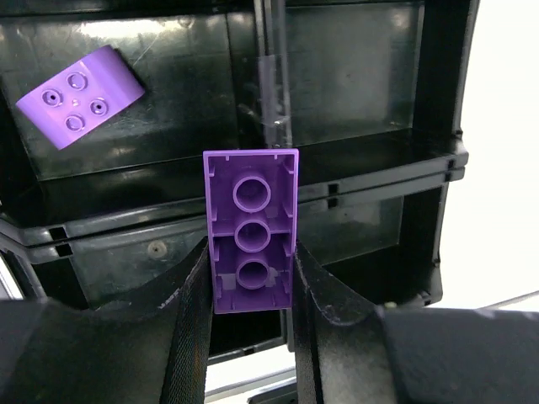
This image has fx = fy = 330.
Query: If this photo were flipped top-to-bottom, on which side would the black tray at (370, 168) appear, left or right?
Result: Right
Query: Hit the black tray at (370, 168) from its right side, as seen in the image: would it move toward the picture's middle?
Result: Yes
